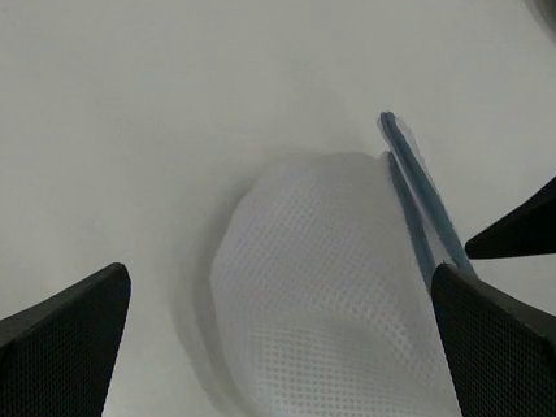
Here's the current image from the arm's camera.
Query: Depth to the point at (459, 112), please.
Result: 45.2 cm
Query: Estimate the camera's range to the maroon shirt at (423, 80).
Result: I don't see the maroon shirt anywhere in the frame.
